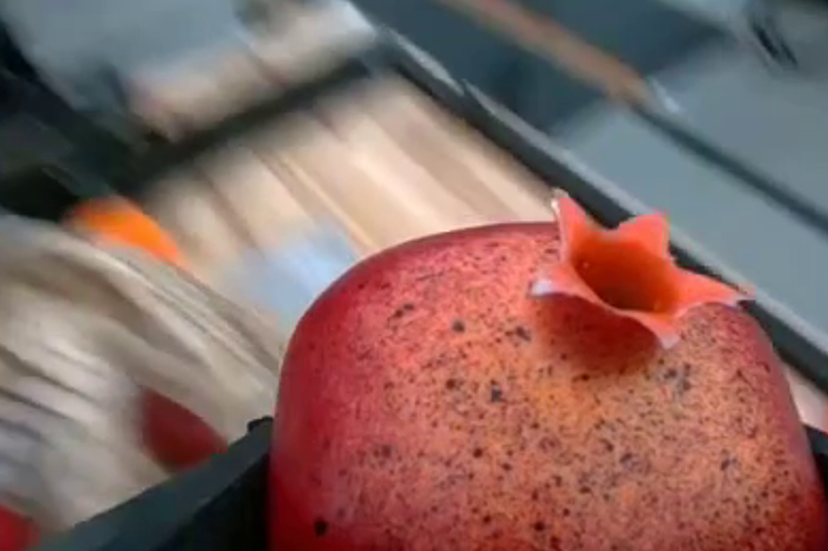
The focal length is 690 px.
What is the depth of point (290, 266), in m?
0.578
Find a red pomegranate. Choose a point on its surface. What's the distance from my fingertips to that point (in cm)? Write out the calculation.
Where the fingertips would meet: pixel (544, 447), depth ~ 10.9 cm
Red pomegranate: pixel (552, 509), depth ~ 7.4 cm
Forward = object depth - fingertip depth = 7.4 - 10.9 = -3.5 cm
Right of the fingertips ~ -0.3 cm
Down from the fingertips ~ 0.1 cm
Straight-line distance = sqrt(forward**2 + right**2 + down**2) = sqrt((-3.5)**2 + (-0.3)**2 + 0.1**2) = 3.5 cm
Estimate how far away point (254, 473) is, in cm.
8.7
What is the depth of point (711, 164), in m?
1.889
